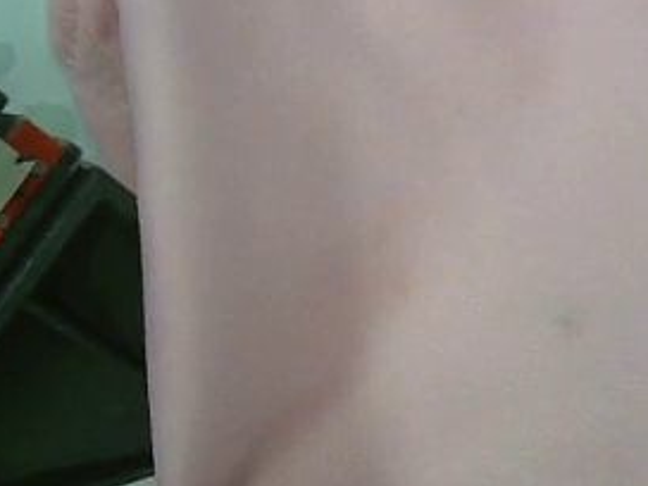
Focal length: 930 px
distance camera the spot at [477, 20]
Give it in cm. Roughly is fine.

18

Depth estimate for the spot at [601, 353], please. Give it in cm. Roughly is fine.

18

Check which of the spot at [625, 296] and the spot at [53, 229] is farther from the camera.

spot at [625, 296]

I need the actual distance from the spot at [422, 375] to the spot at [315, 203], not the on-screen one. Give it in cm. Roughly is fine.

4

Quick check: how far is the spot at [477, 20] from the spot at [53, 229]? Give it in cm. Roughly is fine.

9

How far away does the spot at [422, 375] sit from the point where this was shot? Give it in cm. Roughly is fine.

18

